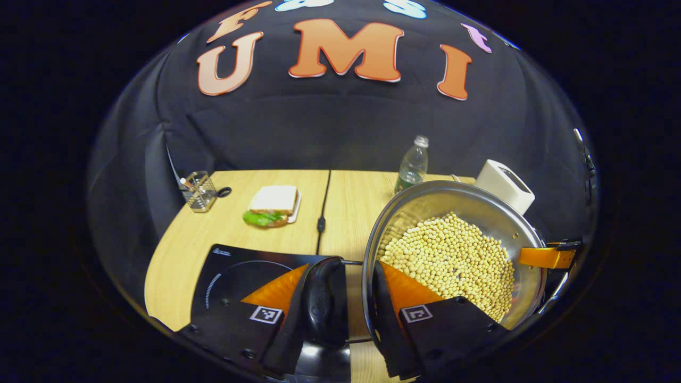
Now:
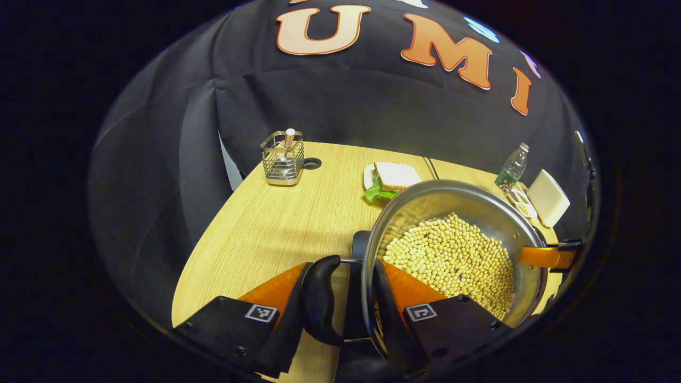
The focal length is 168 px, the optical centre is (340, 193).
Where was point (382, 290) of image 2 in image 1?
on the gripper
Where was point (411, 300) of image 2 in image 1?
on the gripper
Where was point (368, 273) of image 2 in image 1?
on the gripper
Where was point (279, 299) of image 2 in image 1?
on the gripper
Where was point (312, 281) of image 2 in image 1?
on the gripper
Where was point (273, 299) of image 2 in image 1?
on the gripper
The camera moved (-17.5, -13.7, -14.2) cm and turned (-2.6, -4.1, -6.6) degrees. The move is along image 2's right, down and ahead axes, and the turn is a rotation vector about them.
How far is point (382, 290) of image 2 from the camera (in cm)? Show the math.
In image 1: it moves with the camera, so can't triangulate
Estimated depth ≈ 8.7 cm
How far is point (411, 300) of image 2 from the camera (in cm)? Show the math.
In image 1: it moves with the camera, so can't triangulate
Estimated depth ≈ 7.2 cm
